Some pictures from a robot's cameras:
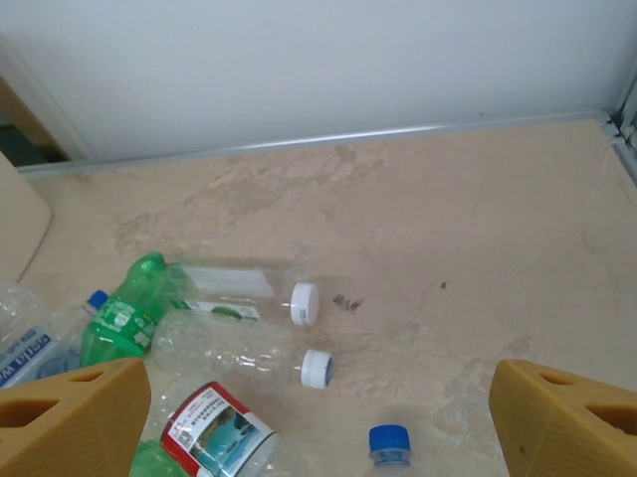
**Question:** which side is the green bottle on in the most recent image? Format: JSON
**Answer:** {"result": "left"}

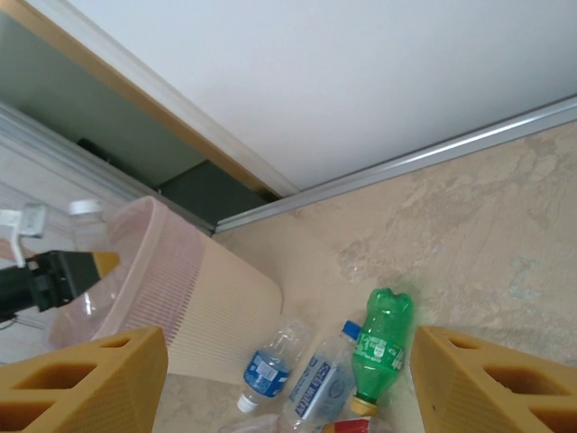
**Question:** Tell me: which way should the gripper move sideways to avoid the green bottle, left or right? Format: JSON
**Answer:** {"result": "left"}

